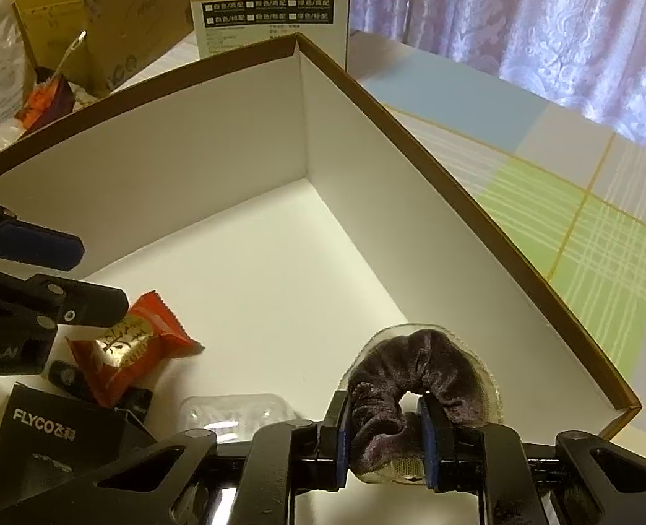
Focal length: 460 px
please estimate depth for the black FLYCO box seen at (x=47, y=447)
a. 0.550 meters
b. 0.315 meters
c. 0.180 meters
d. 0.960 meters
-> c.
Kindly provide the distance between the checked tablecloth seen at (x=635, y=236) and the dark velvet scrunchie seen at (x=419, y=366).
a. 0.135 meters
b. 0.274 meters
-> b.
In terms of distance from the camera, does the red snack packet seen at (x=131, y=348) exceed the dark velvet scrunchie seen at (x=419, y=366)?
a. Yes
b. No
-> a.
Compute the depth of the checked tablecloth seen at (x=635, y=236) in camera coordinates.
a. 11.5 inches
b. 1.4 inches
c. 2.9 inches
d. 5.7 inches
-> a.
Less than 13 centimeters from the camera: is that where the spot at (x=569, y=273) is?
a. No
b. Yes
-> a.
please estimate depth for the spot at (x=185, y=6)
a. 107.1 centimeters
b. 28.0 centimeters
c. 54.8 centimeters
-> a.
